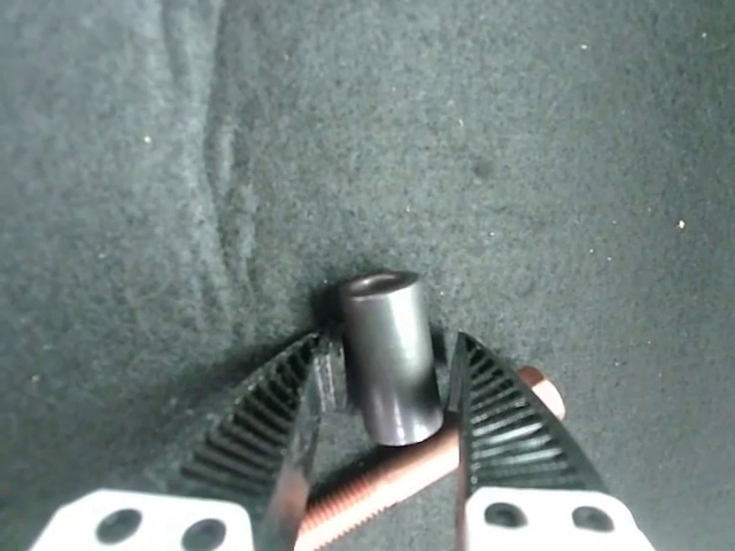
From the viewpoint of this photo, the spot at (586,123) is 0.151 m away.
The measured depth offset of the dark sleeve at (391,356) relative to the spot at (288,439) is 0.025 m.
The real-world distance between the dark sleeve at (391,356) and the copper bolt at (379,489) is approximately 0.042 m.
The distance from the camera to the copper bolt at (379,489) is 0.138 m.
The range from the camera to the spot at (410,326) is 0.120 m.
